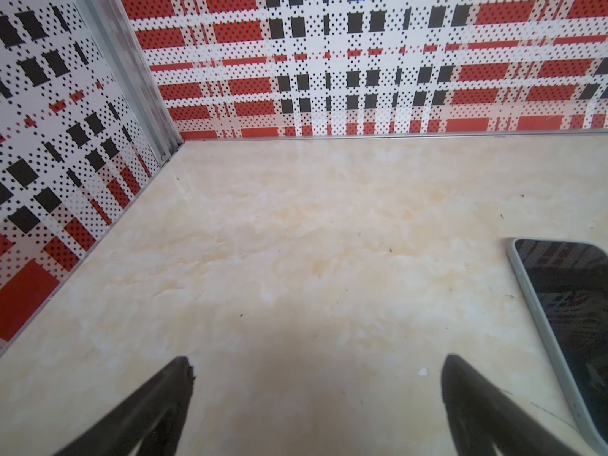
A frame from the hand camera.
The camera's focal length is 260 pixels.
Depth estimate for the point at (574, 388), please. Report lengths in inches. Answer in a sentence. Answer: The range from the camera to the point at (574, 388) is 5.8 inches.
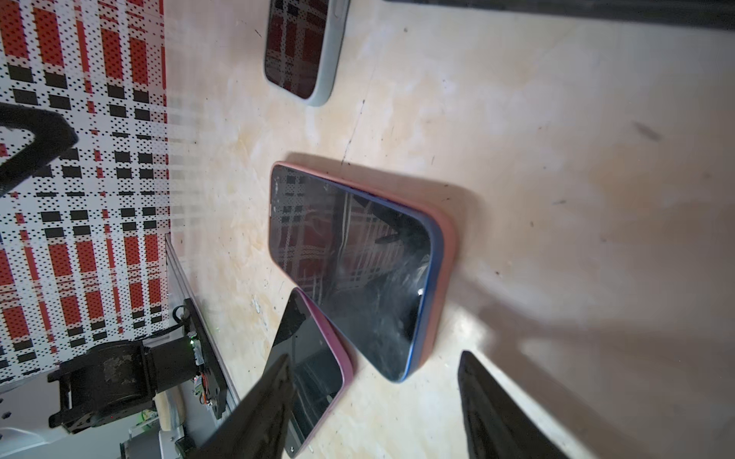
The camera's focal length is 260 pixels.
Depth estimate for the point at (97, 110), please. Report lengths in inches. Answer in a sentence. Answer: The range from the camera to the point at (97, 110) is 17.9 inches.
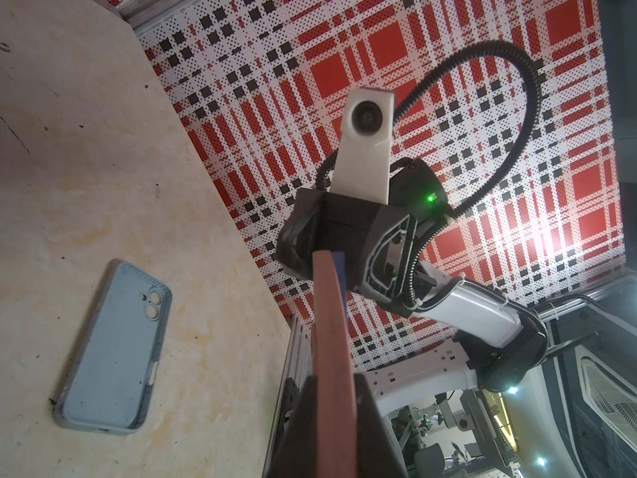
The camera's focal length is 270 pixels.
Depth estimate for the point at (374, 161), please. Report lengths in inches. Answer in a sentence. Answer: The range from the camera to the point at (374, 161) is 7.8 inches.
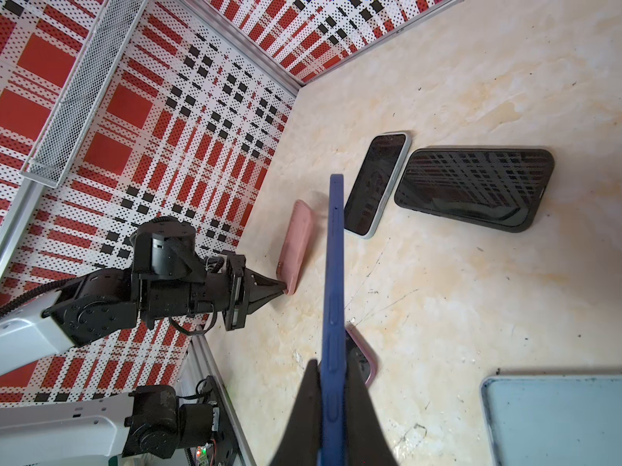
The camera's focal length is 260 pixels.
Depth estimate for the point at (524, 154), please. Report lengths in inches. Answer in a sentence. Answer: The range from the camera to the point at (524, 154) is 8.9 inches.
